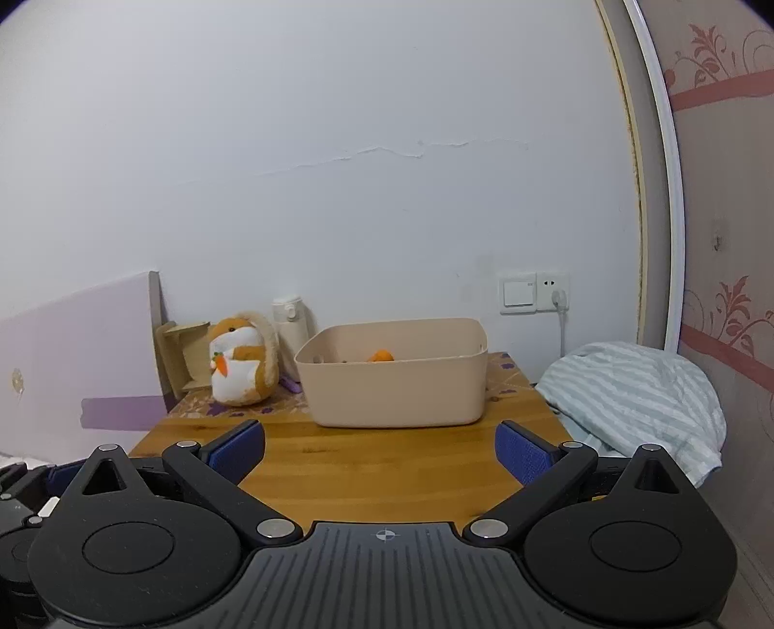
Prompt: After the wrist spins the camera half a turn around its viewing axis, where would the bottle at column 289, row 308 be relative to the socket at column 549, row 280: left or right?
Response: Right.

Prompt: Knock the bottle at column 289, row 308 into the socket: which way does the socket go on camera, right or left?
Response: Right.

